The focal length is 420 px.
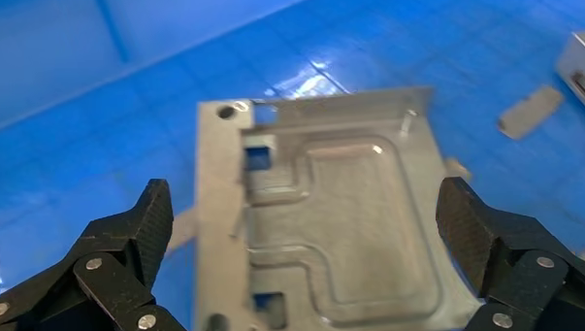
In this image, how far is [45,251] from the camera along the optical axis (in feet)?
0.768

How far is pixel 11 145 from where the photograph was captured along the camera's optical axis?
28.3cm

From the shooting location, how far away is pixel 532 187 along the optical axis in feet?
0.846

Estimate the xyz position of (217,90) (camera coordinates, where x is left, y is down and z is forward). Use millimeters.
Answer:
(56, -56, 312)

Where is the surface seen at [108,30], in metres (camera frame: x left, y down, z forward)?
(0.130, -0.095, 0.291)

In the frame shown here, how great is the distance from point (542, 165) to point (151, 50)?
284mm

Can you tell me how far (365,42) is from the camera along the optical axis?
34.1cm

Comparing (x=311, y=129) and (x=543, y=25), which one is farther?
(x=543, y=25)

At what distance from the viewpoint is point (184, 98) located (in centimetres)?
30.6

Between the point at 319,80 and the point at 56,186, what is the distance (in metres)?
0.195

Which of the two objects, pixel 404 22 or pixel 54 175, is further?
pixel 404 22

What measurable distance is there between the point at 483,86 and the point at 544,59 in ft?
0.197

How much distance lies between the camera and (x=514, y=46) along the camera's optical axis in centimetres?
33.6

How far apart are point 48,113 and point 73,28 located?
2.62 inches

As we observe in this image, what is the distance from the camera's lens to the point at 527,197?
25.4 centimetres

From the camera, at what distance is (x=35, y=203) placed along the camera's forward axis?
0.833 feet

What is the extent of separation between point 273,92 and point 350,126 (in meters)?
0.078

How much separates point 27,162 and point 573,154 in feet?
1.162

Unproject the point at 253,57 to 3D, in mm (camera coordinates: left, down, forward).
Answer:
(31, -85, 333)

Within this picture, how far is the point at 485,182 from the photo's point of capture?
0.261m

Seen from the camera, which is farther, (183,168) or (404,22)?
(404,22)
